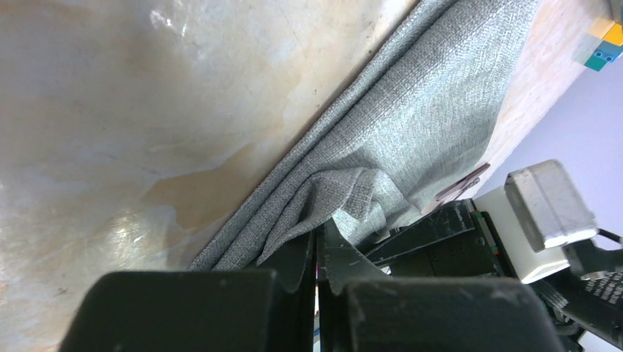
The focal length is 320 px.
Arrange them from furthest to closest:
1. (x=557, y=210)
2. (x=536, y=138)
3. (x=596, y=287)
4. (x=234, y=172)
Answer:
(x=536, y=138), (x=596, y=287), (x=557, y=210), (x=234, y=172)

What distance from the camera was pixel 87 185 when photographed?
0.215 ft

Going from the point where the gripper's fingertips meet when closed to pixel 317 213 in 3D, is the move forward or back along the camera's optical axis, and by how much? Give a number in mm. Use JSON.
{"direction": "back", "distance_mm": 35}

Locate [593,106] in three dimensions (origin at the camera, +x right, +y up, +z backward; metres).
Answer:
(0.575, 0.144, -0.651)

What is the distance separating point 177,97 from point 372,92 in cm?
7.1

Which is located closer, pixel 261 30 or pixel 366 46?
pixel 261 30

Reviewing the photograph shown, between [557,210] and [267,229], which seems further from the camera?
[557,210]

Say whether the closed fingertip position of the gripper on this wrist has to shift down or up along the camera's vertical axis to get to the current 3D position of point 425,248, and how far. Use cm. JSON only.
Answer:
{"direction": "down", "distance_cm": 3.1}

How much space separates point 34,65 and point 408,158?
0.477 ft

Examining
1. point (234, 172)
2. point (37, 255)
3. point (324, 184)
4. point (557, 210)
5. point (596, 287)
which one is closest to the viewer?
point (37, 255)

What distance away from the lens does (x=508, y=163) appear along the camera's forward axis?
769mm

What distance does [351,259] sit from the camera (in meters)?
0.088

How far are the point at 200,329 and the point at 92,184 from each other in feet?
0.175

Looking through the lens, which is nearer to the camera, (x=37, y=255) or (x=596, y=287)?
(x=37, y=255)

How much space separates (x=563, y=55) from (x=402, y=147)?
33.6 cm

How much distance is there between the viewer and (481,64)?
13.5cm

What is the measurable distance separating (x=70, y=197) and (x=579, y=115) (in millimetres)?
868

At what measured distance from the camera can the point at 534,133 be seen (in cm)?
72.3

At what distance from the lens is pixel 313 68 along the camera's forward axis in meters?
0.089

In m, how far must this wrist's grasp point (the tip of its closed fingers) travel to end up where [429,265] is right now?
0.114

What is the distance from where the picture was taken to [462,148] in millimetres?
196

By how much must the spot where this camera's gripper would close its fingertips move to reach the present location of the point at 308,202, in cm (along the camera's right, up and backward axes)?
(-0.3, 0.9, 2.9)

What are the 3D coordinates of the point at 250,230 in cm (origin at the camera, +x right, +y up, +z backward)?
(-2.4, -2.0, -11.7)

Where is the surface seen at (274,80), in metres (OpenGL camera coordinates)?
(-0.011, 0.025, -0.082)

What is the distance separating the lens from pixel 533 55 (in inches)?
9.95

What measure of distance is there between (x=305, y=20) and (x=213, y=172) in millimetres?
47

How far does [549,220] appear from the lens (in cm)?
15.6
